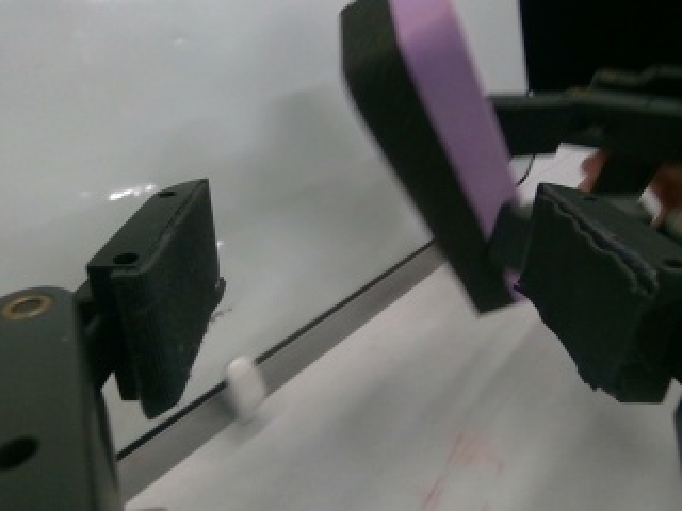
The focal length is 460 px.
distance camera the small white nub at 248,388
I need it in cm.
18.3 cm
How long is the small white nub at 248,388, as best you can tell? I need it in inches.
1.0 in
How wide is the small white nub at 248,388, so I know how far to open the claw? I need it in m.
0.015 m
